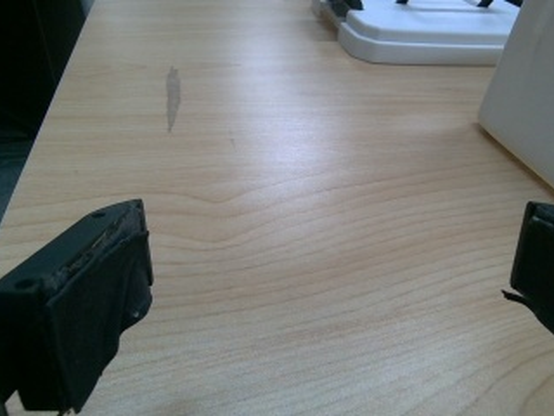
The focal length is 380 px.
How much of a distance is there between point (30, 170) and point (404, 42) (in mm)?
289

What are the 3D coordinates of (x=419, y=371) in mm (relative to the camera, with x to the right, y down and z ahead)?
(47, 54, 121)

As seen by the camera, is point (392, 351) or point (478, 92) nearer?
point (392, 351)

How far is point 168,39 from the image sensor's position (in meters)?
0.326

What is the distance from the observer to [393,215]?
0.177m

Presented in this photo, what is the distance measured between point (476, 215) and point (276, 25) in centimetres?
29.5

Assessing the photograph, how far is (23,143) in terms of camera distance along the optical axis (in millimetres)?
1417

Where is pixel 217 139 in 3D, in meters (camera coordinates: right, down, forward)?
(-0.034, -0.039, 0.214)

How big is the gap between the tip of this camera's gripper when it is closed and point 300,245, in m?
0.048

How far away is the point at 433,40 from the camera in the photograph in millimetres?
317

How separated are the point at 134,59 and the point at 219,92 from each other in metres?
0.083

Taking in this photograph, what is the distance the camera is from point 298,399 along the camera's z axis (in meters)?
0.112

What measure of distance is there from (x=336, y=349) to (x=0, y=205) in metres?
1.385

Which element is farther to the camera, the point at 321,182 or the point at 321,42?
the point at 321,42

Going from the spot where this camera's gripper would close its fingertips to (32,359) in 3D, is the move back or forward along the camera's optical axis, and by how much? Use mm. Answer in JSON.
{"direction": "back", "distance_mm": 54}

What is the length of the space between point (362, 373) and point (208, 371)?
49mm

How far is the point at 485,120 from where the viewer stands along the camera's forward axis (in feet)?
0.775

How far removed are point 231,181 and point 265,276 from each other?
0.060 metres

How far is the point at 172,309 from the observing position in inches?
5.21

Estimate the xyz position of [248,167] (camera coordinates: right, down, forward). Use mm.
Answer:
(-15, -21, 197)

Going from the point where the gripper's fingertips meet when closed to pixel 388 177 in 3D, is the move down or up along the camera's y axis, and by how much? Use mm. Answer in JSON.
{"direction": "up", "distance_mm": 23}

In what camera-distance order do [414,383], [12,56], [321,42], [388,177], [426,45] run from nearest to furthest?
[414,383]
[388,177]
[426,45]
[321,42]
[12,56]

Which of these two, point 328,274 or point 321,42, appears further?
point 321,42

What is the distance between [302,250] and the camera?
0.513 feet

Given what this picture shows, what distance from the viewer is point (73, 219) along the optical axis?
16.0 centimetres

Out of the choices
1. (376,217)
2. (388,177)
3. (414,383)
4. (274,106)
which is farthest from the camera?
(274,106)

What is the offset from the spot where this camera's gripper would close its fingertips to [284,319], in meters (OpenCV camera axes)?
(-0.012, 0.033, 0.020)
